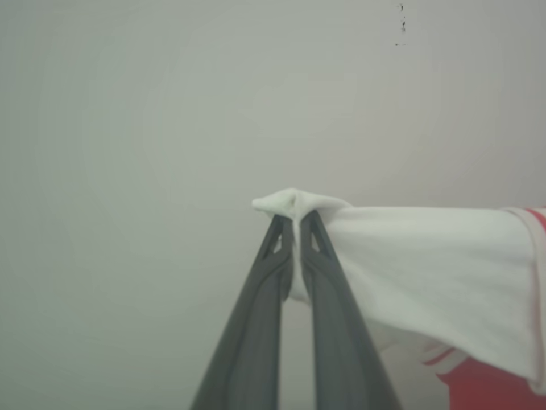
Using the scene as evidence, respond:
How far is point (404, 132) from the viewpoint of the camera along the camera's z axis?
312 mm

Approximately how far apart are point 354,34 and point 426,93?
0.106 m

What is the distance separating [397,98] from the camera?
302mm

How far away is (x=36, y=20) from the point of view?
1.158 feet

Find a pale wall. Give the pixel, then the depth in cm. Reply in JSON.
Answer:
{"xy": [115, 114], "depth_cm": 36.9}

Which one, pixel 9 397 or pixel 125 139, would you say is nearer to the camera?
pixel 125 139

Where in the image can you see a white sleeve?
(427, 267)

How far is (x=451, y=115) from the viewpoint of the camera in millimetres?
296

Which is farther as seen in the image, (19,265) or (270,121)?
(19,265)

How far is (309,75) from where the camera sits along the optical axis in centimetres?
31.2

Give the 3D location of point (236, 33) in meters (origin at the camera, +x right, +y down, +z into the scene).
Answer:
(-0.042, -0.195, 0.312)

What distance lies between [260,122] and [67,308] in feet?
1.500

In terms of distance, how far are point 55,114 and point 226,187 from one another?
9.68 inches

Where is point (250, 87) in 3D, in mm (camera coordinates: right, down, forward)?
(-27, -139, 328)

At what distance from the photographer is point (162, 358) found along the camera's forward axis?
0.501 m

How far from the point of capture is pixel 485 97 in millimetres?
284

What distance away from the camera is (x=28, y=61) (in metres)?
0.367

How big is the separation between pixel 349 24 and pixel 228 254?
1.078 feet

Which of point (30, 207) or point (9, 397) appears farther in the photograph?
point (9, 397)
